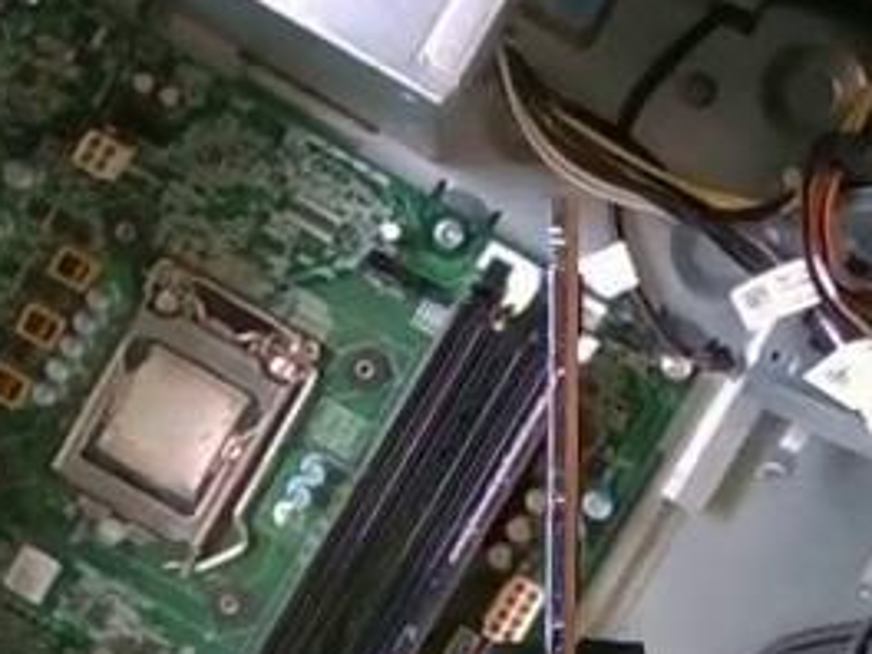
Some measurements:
<question>width of the processor socket at 206,378, in centimeters?</question>
<answer>4.9 cm</answer>
<question>Estimate the true distance between the motherboard at 57,493 and the processor socket at 206,378. Report lengths in centimeters.</question>
<answer>5.3 cm</answer>
<question>distance from camera to the motherboard at 57,493, in centimeters?</question>
<answer>35.7 cm</answer>
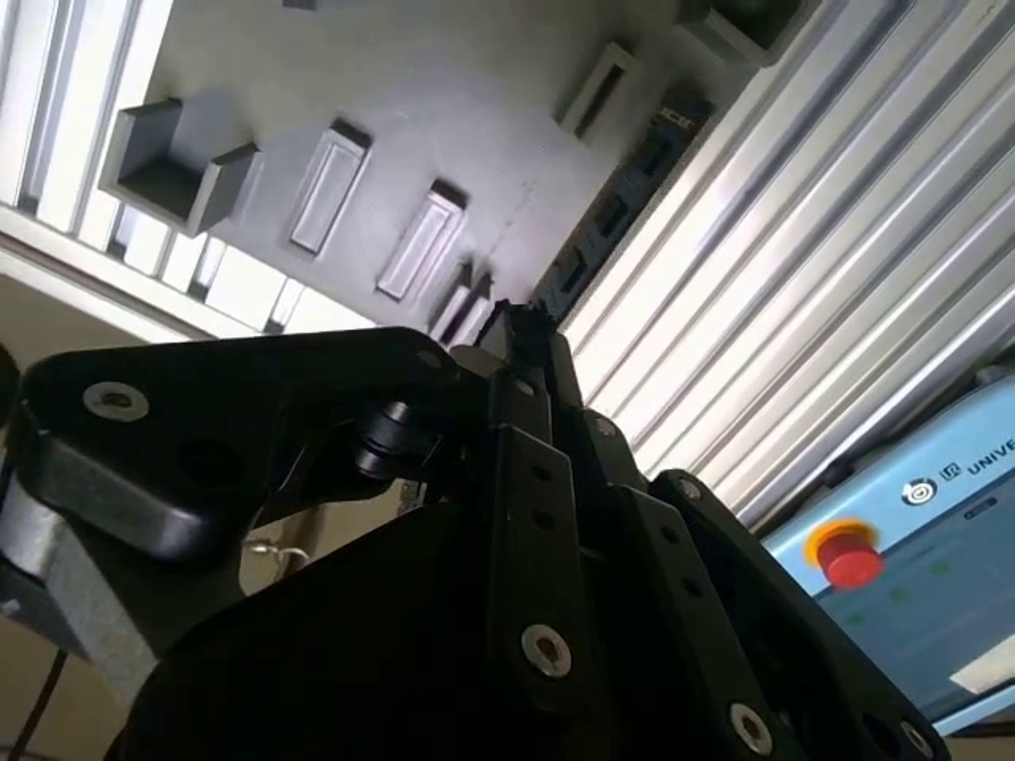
<question>width of the red button at 850,563, in centimeters?</question>
<answer>2.7 cm</answer>
<question>distance from camera to the red button at 850,563, in centimeters?</question>
<answer>32.1 cm</answer>
